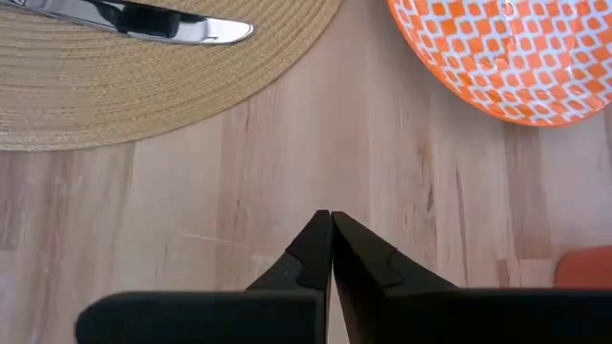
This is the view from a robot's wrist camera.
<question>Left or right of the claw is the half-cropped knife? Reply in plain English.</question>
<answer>Should be left.</answer>
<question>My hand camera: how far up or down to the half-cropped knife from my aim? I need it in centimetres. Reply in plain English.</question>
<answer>About 7.4 centimetres up.</answer>
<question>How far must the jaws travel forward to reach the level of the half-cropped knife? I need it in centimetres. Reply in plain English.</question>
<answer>9.3 centimetres in the pointing direction.</answer>
